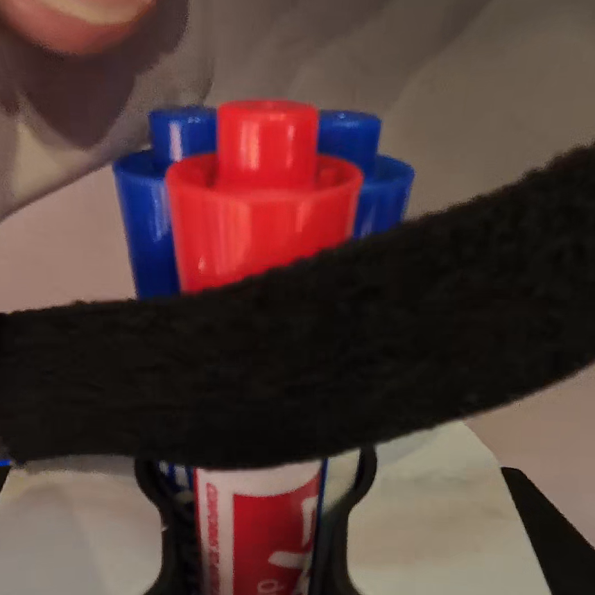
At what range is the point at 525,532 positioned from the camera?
0.255 feet

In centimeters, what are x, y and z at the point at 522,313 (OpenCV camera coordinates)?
(2.2, 0.2, 5.6)

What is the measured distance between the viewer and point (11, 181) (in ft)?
0.208

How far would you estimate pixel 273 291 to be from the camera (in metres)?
0.055

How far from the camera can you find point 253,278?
0.055 metres

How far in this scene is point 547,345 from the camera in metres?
0.058

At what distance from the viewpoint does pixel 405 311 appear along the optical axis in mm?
56

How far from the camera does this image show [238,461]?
62 mm

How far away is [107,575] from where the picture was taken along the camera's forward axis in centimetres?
6.6

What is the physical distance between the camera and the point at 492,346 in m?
0.057
